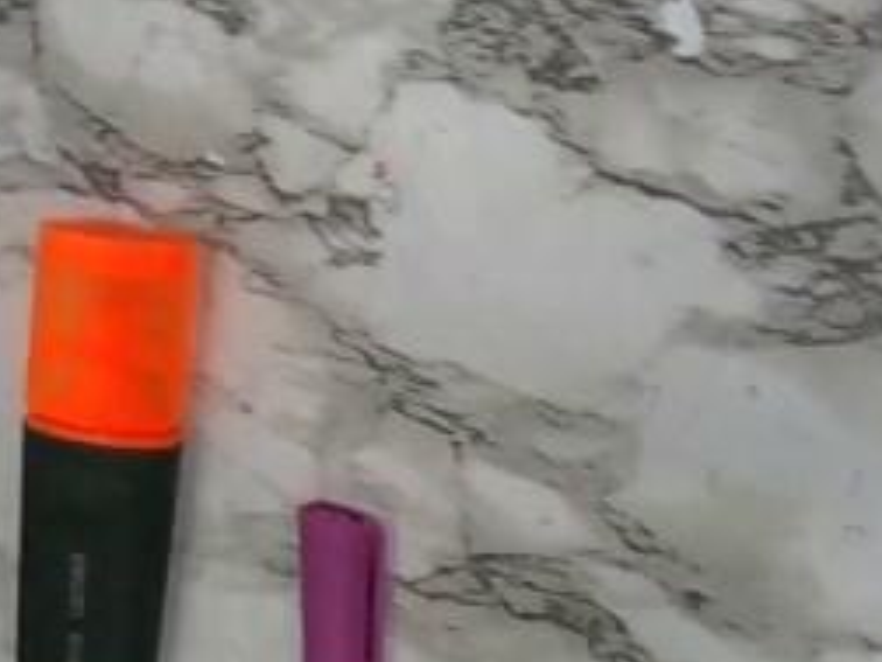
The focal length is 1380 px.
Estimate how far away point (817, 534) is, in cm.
22.1
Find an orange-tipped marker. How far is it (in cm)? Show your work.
Position in the image: (117, 281)
Edges: (23, 511), (169, 519)
Size in the image = √((169 − 23)² + (519 − 511)²) = 146 px
Physical size ≈ 2.5 cm
Depth = focal length × physical size ÷ size in the image = 1380 × 2.5 ÷ 146 = 23.6 cm
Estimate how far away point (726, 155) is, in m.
0.21
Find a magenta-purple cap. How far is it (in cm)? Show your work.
Position in the image: (341, 541)
Edges: (301, 618), (385, 616)
Size in the image = √((385 − 301)² + (618 − 616)²) = 84 px
Physical size ≈ 1.5 cm
Depth = focal length × physical size ÷ size in the image = 1380 × 1.5 ÷ 84 = 24.6 cm
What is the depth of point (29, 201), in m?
0.23
